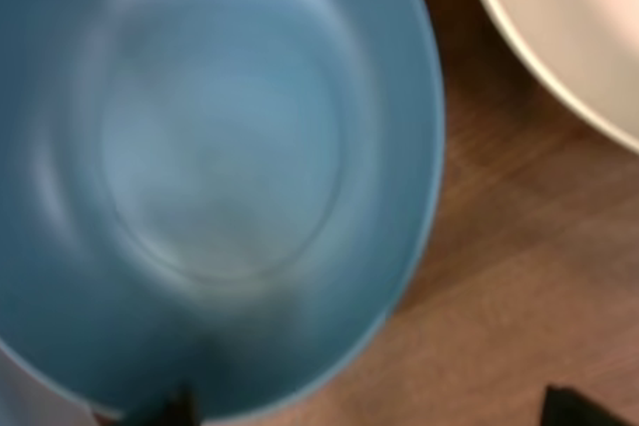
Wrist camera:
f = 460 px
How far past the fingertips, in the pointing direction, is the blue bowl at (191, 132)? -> Measured along the approach axis, the fingertips are short of the blue bowl at (191, 132) by 12.5 cm.
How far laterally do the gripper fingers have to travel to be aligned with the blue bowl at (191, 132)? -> To line the gripper up with the blue bowl at (191, 132), it needs to move 8.3 cm left.
